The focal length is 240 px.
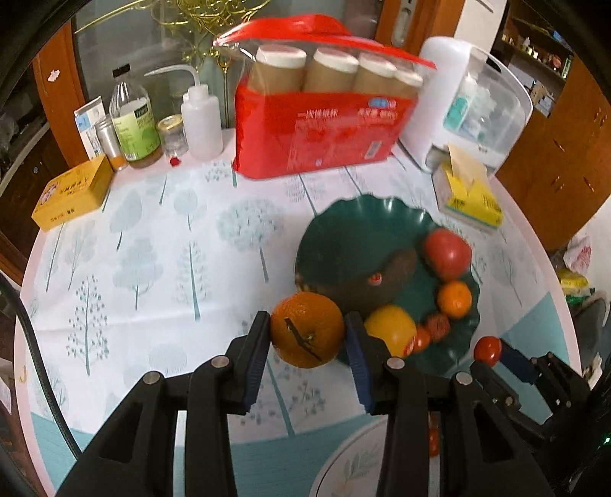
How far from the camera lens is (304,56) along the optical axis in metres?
0.18

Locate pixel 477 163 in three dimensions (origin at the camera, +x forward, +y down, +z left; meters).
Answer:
(0.331, -0.182, -0.332)

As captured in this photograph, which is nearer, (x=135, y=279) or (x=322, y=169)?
(x=135, y=279)

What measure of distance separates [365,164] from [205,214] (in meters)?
0.28

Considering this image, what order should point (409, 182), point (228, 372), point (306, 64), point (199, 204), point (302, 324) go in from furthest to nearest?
point (409, 182) > point (199, 204) > point (306, 64) > point (302, 324) > point (228, 372)

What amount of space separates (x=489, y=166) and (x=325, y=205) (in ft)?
1.39

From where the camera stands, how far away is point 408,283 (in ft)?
0.87

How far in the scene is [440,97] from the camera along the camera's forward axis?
27.7 centimetres

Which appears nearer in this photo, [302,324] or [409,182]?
[302,324]

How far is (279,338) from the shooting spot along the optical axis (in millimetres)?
107

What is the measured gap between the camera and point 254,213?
0.988 feet

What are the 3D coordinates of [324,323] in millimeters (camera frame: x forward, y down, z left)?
(108, 30, -10)

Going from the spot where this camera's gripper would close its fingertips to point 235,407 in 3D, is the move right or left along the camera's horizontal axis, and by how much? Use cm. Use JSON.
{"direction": "left", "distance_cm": 2.2}

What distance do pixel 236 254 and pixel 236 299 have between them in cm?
5.6

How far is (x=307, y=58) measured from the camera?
0.20 metres

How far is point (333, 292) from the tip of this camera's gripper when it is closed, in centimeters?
9.0

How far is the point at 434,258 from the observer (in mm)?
246

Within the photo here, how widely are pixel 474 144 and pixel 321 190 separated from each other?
12.48 inches

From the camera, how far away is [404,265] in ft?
0.79

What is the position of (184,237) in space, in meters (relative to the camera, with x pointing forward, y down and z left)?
(0.269, -0.027, 0.151)

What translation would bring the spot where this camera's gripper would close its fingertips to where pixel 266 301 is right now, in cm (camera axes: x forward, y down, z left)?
(11.2, 0.9, 3.9)

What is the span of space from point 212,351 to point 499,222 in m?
0.49

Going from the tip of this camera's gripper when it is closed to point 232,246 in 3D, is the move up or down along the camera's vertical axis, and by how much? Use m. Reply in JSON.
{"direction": "up", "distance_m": 0.050}

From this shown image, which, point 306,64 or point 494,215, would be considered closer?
point 306,64

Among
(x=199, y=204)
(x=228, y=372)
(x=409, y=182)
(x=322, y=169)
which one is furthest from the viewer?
(x=409, y=182)

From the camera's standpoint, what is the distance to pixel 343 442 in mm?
175
